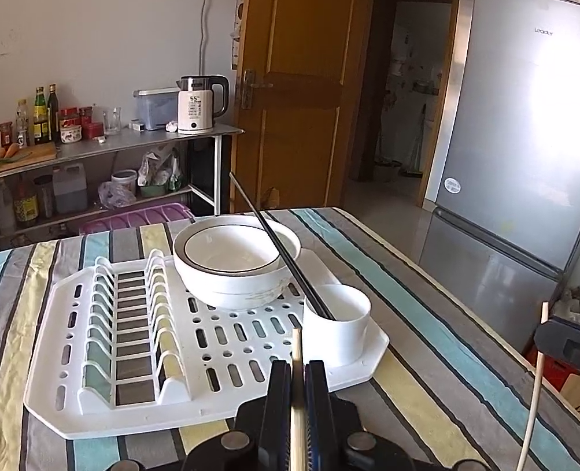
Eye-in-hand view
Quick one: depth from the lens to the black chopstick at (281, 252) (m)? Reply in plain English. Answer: It's about 0.361 m away.
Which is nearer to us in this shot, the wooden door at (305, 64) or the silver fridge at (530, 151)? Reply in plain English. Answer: The silver fridge.
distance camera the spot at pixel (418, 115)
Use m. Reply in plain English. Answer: Roughly 3.801 m from the viewpoint.
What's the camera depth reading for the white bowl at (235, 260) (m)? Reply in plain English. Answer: That's 0.455 m.
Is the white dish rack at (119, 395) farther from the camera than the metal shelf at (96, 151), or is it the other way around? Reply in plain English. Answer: That's the metal shelf.
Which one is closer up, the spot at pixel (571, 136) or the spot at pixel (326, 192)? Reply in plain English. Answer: The spot at pixel (571, 136), it seems.
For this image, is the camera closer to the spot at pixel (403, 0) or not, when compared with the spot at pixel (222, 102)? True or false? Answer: False
